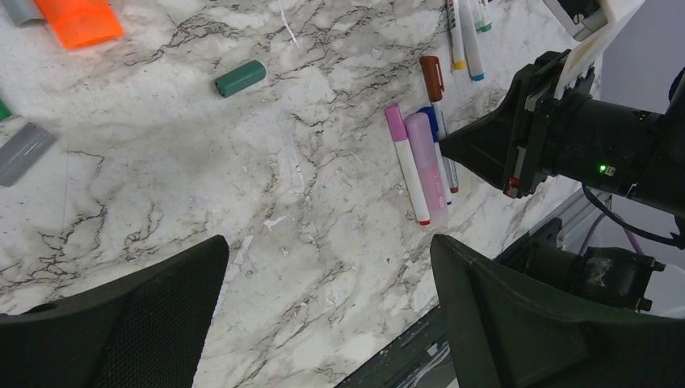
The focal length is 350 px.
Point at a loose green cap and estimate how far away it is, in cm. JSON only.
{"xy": [241, 78], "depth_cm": 21.2}
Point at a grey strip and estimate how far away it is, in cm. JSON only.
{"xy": [24, 149], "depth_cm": 16.1}
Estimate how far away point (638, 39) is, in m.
0.552
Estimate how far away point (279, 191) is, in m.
0.252
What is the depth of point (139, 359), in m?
0.084
